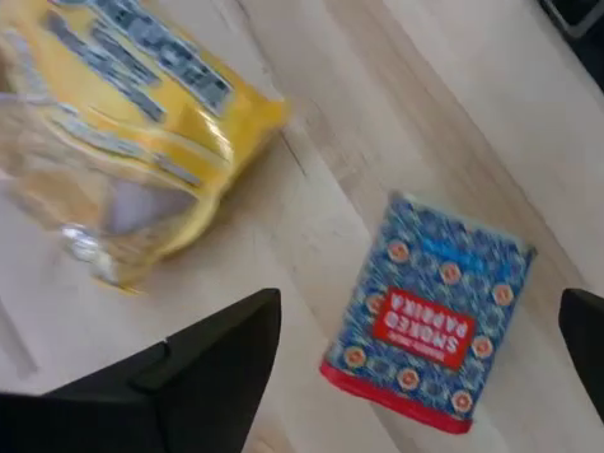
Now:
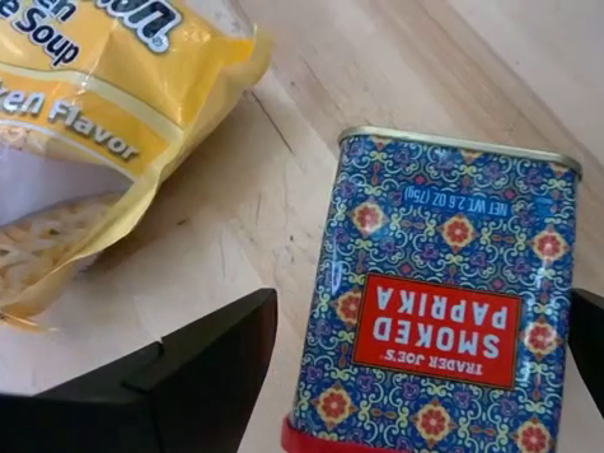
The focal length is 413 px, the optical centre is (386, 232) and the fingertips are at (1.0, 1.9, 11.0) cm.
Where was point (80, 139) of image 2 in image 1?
[166, 174]
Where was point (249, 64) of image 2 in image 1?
[278, 121]
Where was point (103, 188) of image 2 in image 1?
[180, 205]
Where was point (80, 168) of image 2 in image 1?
[166, 193]
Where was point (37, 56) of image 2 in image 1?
[137, 116]
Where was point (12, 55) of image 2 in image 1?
[121, 114]
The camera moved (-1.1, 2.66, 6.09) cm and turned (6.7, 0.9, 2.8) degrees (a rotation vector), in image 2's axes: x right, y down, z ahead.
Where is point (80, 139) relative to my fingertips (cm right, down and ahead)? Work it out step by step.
In image 1: (166, 174)
Lens distortion: small
With the camera's turn undone = (166, 174) rotated by (-6.7, -0.9, -2.8) degrees = (158, 233)
Parallax in y = 233 - 139 = 94 px
Pixels from centre = 233 - 232 = 1 px
Depth = (focal length * move down - pixels from centre * move ahead) / parallax = (413 * 2.66 - 1 * 6.09) / 94 = (1098.58 - 6.09) / 94 = 1092.49 / 94 = 11.6 cm
Right of the camera = (x - centre x) * depth / focal length = (80 - 386) * 11.6 / 413 = -8.6 cm
Down from the camera = (y - centre y) * depth / focal length = (139 - 232) * 11.6 / 413 = -2.6 cm
Offset = (right, down, depth) - fingertips = (-8.6, -2.6, 11.6) - (1.0, 1.9, 11.0) = (-9.6, -4.5, 0.6) cm
Would the fingertips close on that exact spot? no
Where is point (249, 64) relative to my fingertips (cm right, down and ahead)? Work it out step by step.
In image 1: (278, 121)
Lens distortion: small
With the camera's turn undone = (278, 121) rotated by (-6.7, -0.9, -2.8) degrees = (270, 176)
Parallax in y = 176 - 64 = 112 px
Pixels from centre = 176 - 232 = -56 px
Depth = (focal length * move down - pixels from centre * move ahead) / parallax = (413 * 2.66 - (-56) * 6.09) / 112 = (1098.58 - (-341.04)) / 112 = 1439.62 / 112 = 12.9 cm
Right of the camera = (x - centre x) * depth / focal length = (249 - 386) * 12.9 / 413 = -4.3 cm
Down from the camera = (y - centre y) * depth / focal length = (64 - 232) * 12.9 / 413 = -5.2 cm
Offset = (right, down, depth) - fingertips = (-4.3, -5.2, 12.9) - (1.0, 1.9, 11.0) = (-5.3, -7.1, 1.9) cm
Would the fingertips close on that exact spot? no
